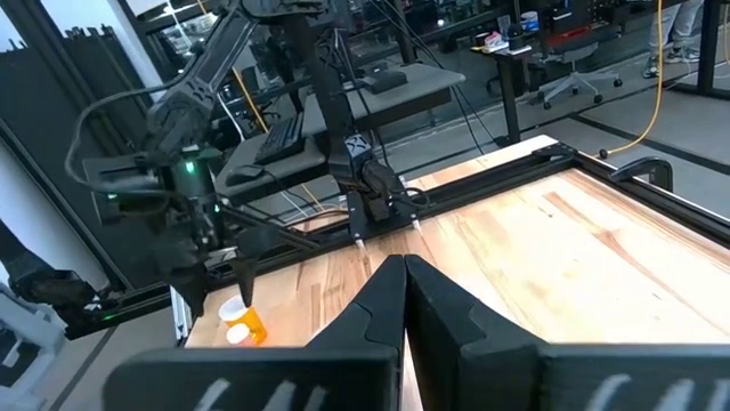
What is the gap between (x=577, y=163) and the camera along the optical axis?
659 millimetres

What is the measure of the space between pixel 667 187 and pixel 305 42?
0.577m

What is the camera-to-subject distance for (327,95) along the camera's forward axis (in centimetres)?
58.1

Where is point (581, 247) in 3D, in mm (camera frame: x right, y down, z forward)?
(278, 57, 486)

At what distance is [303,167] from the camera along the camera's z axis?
982 mm

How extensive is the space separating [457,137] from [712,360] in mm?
3348

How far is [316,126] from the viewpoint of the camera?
3.298 feet

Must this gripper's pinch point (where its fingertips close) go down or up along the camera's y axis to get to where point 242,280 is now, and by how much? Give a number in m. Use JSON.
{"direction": "down", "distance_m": 0.078}

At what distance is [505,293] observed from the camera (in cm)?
45.9

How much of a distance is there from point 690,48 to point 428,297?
13.652 ft

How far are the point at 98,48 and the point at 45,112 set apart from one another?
0.632 meters

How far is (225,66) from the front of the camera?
1.535 feet

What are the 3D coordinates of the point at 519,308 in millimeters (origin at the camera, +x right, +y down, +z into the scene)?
(173, 123, 431)

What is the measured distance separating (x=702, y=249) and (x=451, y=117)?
327.4 centimetres

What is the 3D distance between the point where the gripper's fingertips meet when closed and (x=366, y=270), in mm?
492

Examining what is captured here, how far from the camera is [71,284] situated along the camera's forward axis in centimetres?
66.5

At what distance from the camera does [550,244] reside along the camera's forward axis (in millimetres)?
509

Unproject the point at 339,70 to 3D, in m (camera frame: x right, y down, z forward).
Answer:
(-0.052, -0.212, 0.582)

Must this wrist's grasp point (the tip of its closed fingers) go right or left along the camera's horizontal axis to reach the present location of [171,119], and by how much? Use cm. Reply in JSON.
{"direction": "left", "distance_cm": 24.0}

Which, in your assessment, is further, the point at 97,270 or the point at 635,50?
the point at 635,50

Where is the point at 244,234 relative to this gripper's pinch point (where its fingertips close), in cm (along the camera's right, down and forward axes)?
(-16.6, 1.8, 33.7)

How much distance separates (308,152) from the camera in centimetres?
105.4

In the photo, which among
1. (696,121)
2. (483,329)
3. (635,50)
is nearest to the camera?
(483,329)

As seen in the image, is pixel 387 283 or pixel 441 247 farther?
pixel 441 247

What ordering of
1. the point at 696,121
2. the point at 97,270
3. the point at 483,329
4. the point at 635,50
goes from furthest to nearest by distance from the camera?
1. the point at 635,50
2. the point at 97,270
3. the point at 696,121
4. the point at 483,329

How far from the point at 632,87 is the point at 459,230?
131.77 inches

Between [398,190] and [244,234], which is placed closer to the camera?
[244,234]
